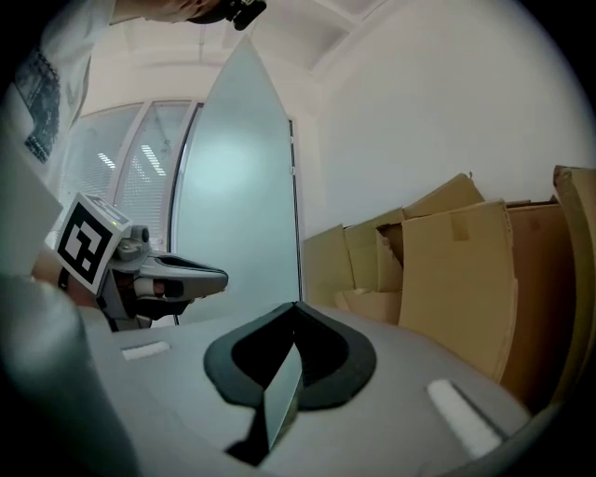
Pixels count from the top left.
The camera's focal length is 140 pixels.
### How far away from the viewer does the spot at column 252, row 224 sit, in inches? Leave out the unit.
34.9

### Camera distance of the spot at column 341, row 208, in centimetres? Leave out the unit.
92.1

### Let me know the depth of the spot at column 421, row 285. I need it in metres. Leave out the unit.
0.278

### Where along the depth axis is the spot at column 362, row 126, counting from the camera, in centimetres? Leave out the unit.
74.5

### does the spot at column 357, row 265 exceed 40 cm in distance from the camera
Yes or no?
yes

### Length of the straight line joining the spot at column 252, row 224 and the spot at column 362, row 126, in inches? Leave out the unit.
38.4

